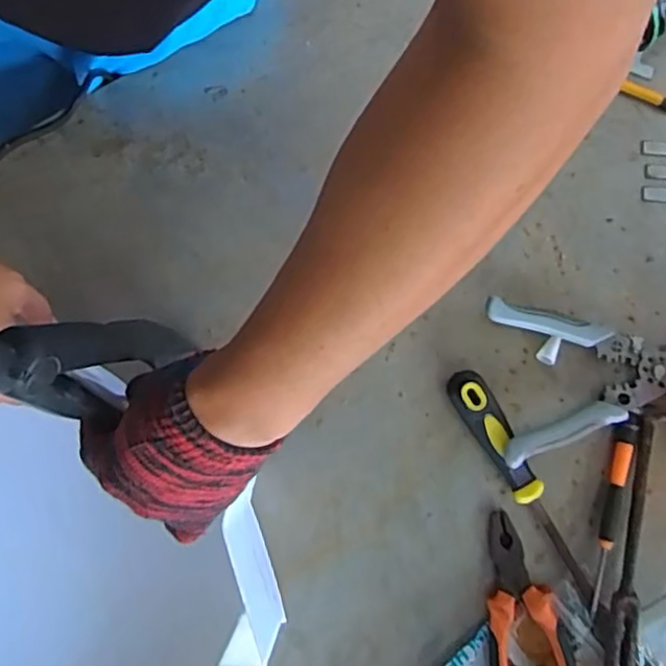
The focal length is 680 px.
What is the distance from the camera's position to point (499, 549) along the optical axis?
0.527 m

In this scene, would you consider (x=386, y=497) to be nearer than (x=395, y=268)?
No

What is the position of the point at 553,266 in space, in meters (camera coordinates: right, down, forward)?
(0.183, -0.055, 0.557)

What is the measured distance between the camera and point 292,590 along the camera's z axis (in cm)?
53.0

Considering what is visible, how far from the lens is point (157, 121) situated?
22.80 inches

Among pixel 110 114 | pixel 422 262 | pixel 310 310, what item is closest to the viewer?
pixel 422 262

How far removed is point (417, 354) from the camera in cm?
55.0

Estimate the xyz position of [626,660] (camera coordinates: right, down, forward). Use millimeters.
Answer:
(212, 235, 502)

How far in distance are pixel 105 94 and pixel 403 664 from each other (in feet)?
1.724

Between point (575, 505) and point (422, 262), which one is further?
point (575, 505)

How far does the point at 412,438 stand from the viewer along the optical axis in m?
0.545

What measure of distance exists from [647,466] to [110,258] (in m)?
0.465

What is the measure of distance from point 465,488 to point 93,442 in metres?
0.282

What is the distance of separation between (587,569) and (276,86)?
464 millimetres

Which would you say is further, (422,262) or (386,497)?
(386,497)

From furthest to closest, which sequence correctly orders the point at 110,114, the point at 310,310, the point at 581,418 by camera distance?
the point at 110,114 > the point at 581,418 > the point at 310,310

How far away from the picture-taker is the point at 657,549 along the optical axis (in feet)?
1.739

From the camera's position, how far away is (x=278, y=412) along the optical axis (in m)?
0.357

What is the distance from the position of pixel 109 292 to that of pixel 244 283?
0.372 ft

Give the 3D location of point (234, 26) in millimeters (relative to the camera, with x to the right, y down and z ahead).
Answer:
(-88, -273, 587)

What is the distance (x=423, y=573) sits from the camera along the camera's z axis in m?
0.529

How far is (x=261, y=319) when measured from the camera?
1.121ft

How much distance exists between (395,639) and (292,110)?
43.7 cm
